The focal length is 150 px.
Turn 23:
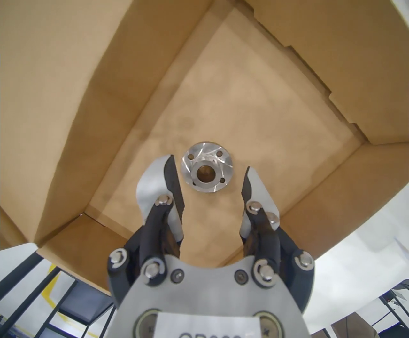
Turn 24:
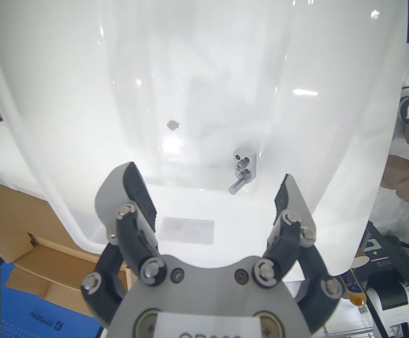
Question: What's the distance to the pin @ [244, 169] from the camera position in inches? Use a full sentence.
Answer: Relative to the camera, the pin @ [244, 169] sits at a depth of 7.4 in.

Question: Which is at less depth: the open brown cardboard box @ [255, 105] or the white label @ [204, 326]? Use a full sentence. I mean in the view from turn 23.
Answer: Between the open brown cardboard box @ [255, 105] and the white label @ [204, 326], the one closer to the camera is the white label.

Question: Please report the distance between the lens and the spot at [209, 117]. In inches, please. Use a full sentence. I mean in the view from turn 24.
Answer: Judging by eye, the spot at [209, 117] is 6.5 in from the camera.

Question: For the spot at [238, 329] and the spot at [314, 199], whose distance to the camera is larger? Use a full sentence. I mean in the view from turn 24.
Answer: As for the spot at [238, 329] and the spot at [314, 199], the farther away is the spot at [314, 199].

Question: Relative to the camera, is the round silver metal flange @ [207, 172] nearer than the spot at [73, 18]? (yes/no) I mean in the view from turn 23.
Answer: No

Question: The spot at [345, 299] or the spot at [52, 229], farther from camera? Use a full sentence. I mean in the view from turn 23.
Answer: Given the spot at [345, 299] and the spot at [52, 229], the farther one from the lens is the spot at [345, 299].

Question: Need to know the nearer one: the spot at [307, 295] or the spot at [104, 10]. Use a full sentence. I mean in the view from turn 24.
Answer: Of the spot at [307, 295] and the spot at [104, 10], the shallower in depth is the spot at [307, 295].

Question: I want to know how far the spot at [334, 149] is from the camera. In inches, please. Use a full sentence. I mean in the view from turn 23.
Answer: The camera is separated from the spot at [334, 149] by 6.2 in.

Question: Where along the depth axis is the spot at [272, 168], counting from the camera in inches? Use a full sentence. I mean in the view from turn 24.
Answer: In camera coordinates, the spot at [272, 168] has a depth of 7.5 in.

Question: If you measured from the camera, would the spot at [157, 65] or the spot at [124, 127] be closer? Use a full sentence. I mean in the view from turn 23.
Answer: Of the spot at [157, 65] and the spot at [124, 127], the one in front from the camera's view is the spot at [157, 65].

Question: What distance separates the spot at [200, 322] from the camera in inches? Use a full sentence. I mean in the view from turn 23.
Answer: From where the picture was taken, the spot at [200, 322] is about 1.9 in away.

